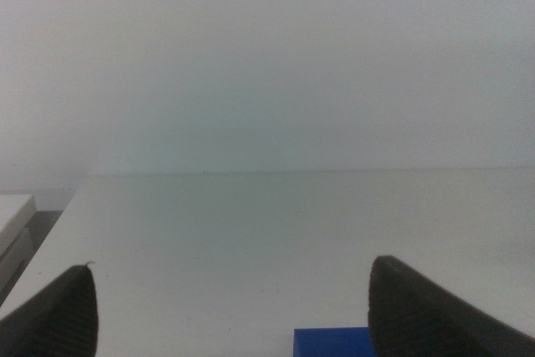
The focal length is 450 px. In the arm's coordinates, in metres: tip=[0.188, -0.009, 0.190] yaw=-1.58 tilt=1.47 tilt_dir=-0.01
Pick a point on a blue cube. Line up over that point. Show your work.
Blue cube: at (331, 341)
Spot straight below the gripper: below the image
Offset right in the image ~ 0.074 m
Offset up in the image ~ 0.127 m
Image right, in the arm's axes = (cos(yaw), sin(yaw)) = (cos(-1.58), sin(-1.58)) = (-0.009, -1.000)
Image up, in the arm's axes = (-sin(yaw), cos(yaw)) = (1.000, -0.009)
Move = offset right * image right + offset up * image up = 0.074 * (-0.009, -1.000) + 0.127 * (1.000, -0.009) = (0.126, -0.075) m
Goal = tip + move = (0.188, -0.009) + (0.126, -0.075) = (0.314, -0.084) m
Distance to move = sqrt(0.126**2 + (-0.075)**2) = 0.147 m
Lined up before the move (within 0.02 m)? 0.147 >= 0.02, so no
